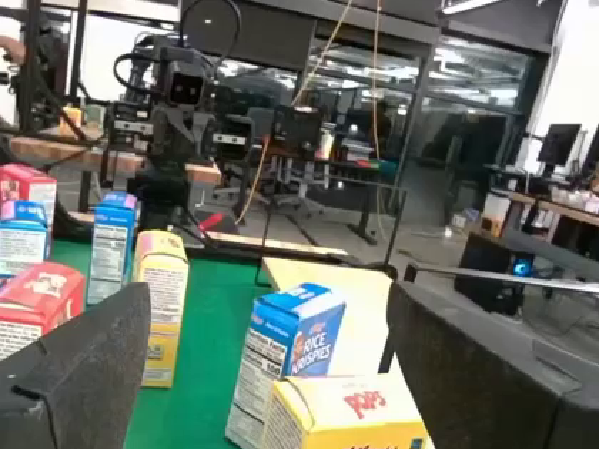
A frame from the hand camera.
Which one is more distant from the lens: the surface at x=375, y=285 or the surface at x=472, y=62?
The surface at x=472, y=62
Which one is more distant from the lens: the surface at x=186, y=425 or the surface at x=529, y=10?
The surface at x=529, y=10
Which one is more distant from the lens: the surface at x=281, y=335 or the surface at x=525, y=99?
The surface at x=525, y=99
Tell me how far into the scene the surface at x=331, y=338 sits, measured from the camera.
Roughly 37.7 cm
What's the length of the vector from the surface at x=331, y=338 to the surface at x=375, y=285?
Roughly 34.7 cm
